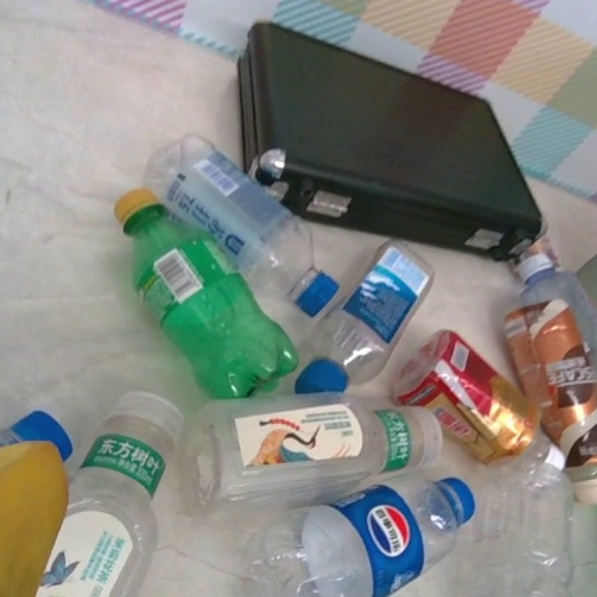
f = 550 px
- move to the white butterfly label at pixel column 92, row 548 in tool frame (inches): 4 left / 5 down / 3 forward
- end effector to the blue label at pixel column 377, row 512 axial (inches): 6
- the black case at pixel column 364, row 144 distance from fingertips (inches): 16
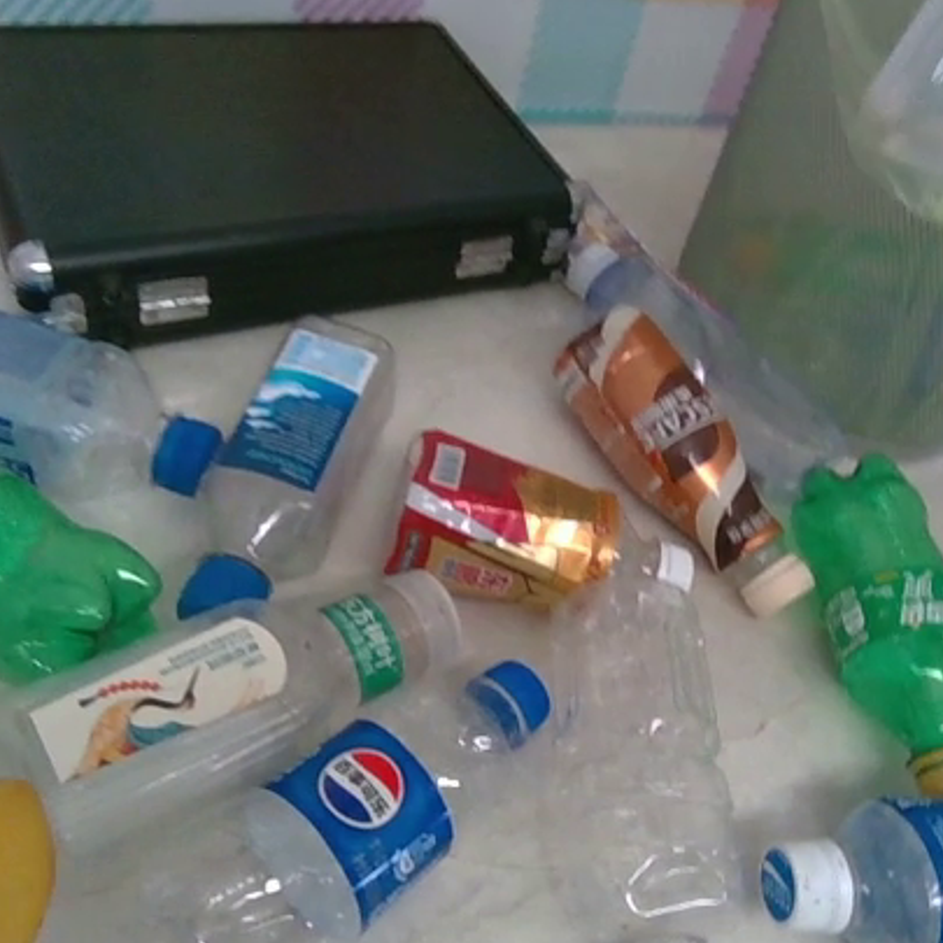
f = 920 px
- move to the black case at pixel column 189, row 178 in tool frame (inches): 6 left / 0 up / 16 forward
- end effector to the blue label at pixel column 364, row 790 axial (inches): 6
